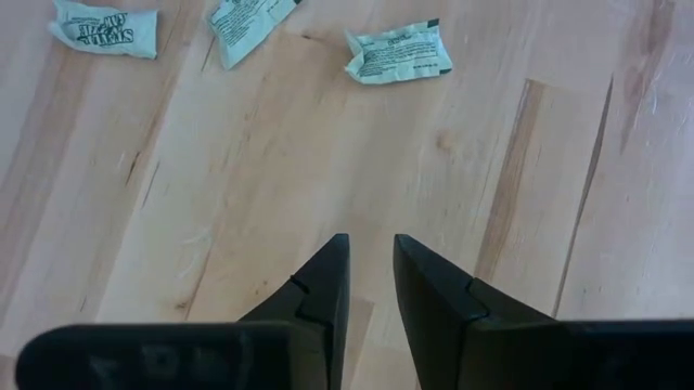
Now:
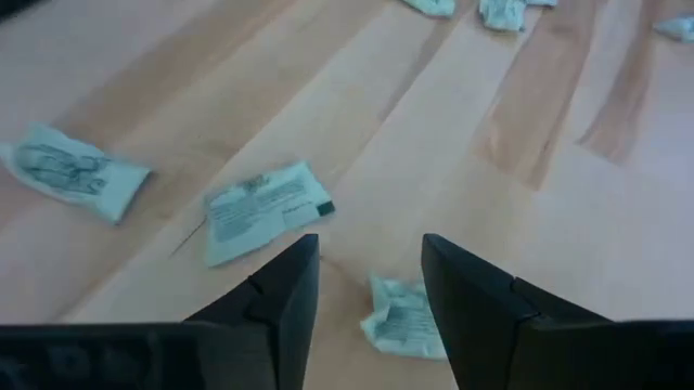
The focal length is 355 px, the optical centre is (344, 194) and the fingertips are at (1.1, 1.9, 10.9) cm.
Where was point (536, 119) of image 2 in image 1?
out of view
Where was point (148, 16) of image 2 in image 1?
out of view
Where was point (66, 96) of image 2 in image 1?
out of view
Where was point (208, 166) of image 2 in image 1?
out of view
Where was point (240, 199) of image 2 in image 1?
[232, 10]
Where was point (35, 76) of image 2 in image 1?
out of view
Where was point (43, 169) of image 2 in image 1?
[86, 35]
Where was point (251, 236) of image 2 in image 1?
[250, 37]
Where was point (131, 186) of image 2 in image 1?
[151, 27]
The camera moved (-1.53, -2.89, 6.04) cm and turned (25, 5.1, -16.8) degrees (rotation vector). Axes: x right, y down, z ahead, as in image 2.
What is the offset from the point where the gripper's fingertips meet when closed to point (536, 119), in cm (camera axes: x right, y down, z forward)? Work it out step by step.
Match in image 1: out of view, so can't triangulate
Depth ≈ 20.6 cm
Right of the camera ≈ 11.3 cm
Down from the camera ≈ -4.4 cm
Offset = (right, down, depth) - fingertips = (11.3, -4.4, 20.6) - (1.1, 1.9, 10.9) = (10.2, -6.3, 9.7) cm
Between the fingers? no
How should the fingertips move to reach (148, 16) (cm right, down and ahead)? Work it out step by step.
Match in image 1: out of view, so can't triangulate
Depth ≈ 19.3 cm
Right of the camera ≈ -10.8 cm
Down from the camera ≈ -9.8 cm
Offset = (right, down, depth) - fingertips = (-10.8, -9.8, 19.3) - (1.1, 1.9, 10.9) = (-11.9, -11.7, 8.4) cm
Between the fingers? no
